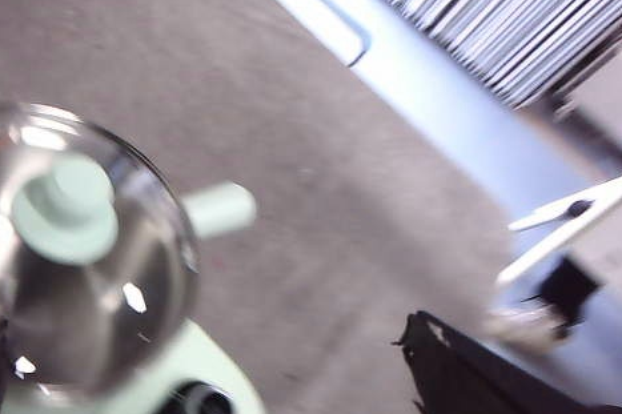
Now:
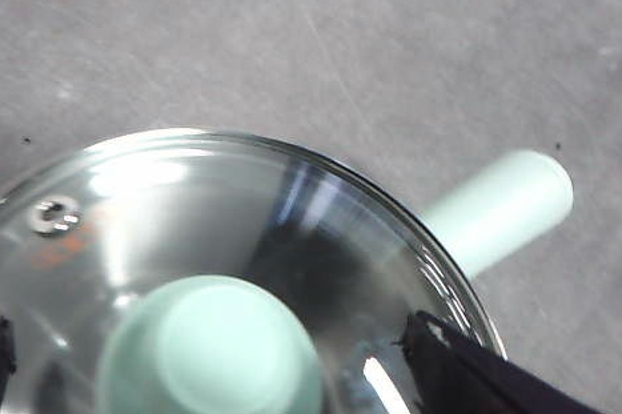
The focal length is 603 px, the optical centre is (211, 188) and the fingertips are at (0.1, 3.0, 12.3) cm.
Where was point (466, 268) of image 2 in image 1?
[196, 233]
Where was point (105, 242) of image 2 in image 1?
[9, 154]
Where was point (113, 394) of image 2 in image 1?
[19, 205]
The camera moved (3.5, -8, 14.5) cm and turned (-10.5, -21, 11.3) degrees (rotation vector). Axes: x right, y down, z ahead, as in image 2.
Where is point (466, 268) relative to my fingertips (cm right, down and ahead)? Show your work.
Same point in image 1: (196, 233)
Lens distortion: small
With the camera's turn undone = (196, 233) rotated by (10.5, 21, -11.3) degrees = (423, 100)
Disparity in y = 100 - 268 = -168 px
Pixels from centre = 100 - 188 = -88 px
Depth = (focal length × move down - pixels from centre × move ahead) / disparity = (603 × (-8) - (-88) × 14.5) / (-168) = (-4824 - (-1276)) / (-168) = -3548 / (-168) = 21.1 cm
Right of the camera = (x - centre x) × depth / focal length = (466 - 211) × 21.1 / 603 = 8.9 cm
Down from the camera = (y - centre y) × depth / focal length = (268 - 188) × 21.1 / 603 = 2.8 cm
From the fingertips = (right, down, depth) - fingertips = (8.9, 2.8, 21.1) - (0.1, 3.0, 12.3) = (8.8, -0.2, 8.8) cm
Would the fingertips close on that exact spot? no
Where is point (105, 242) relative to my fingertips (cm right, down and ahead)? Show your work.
Same point in image 1: (9, 154)
Lens distortion: small
With the camera's turn undone = (9, 154) rotated by (10.5, 21, -11.3) degrees = (221, 63)
Disparity in y = 63 - 242 = -179 px
Pixels from centre = 63 - 188 = -125 px
Depth = (focal length × move down - pixels from centre × move ahead) / disparity = (603 × (-8) - (-125) × 14.5) / (-179) = (-4824 - (-1812.5)) / (-179) = -3011.5 / (-179) = 16.8 cm
Right of the camera = (x - centre x) × depth / focal length = (105 - 211) × 16.8 / 603 = -3.0 cm
Down from the camera = (y - centre y) × depth / focal length = (242 - 188) × 16.8 / 603 = 1.5 cm
From the fingertips = (right, down, depth) - fingertips = (-3.0, 1.5, 16.8) - (0.1, 3.0, 12.3) = (-3.1, -1.5, 4.5) cm
Would the fingertips close on that exact spot? no
